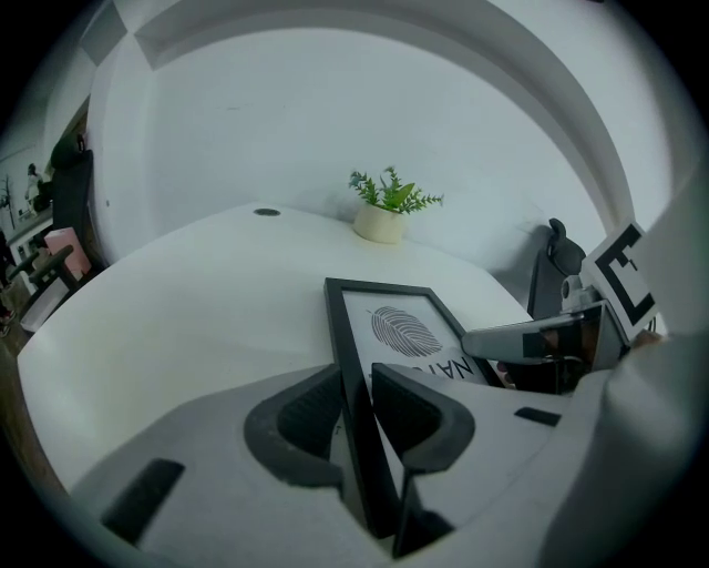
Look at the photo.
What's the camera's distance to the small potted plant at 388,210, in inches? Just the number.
15.3

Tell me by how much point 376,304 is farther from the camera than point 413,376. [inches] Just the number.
3.2

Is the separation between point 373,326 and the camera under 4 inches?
No.

